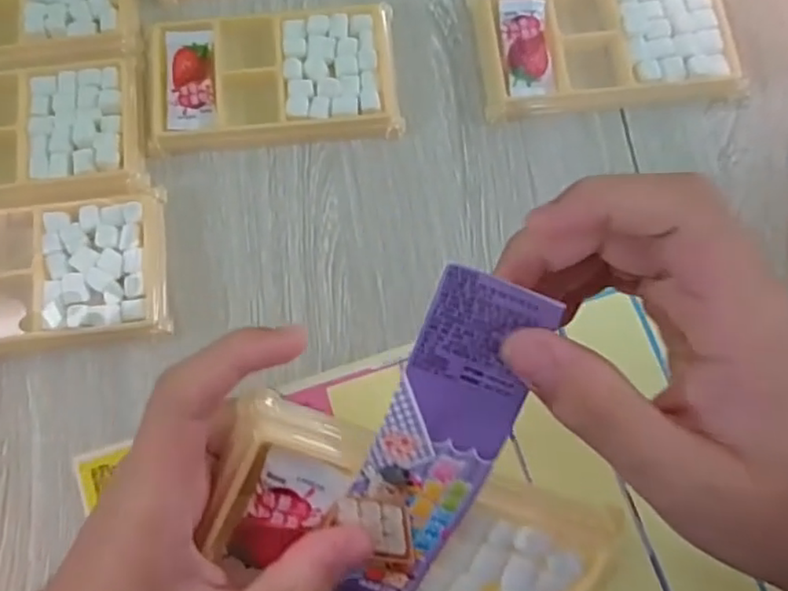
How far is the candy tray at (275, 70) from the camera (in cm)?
34.9
